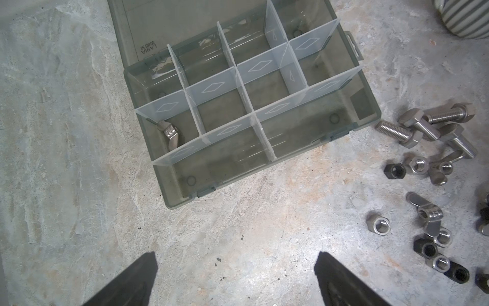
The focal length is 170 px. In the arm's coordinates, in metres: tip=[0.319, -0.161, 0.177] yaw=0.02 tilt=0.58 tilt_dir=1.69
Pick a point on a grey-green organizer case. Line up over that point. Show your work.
Grey-green organizer case: pixel (258, 86)
Going straight down, the gripper lands at: (242, 211)
Error right in the picture ≈ 0.029 m
Error up in the picture ≈ 0.181 m
Picture right, in the arm's axes = (cos(yaw), sin(yaw)) = (cos(0.02), sin(0.02)) = (1.000, 0.020)
Picture up, in the arm's axes = (-sin(yaw), cos(yaw)) = (-0.020, 1.000)
Move = error right × picture right + error up × picture up = 0.029 × (1.000, 0.020) + 0.181 × (-0.020, 1.000) = (0.025, 0.182) m
New position = tip + move = (0.319, -0.161) + (0.025, 0.182) = (0.344, 0.021) m
Length of the move = √(0.025² + 0.182²) = 0.184 m
Lined up before moving (within 0.02 m)? 0.184 ≥ 0.02, so no
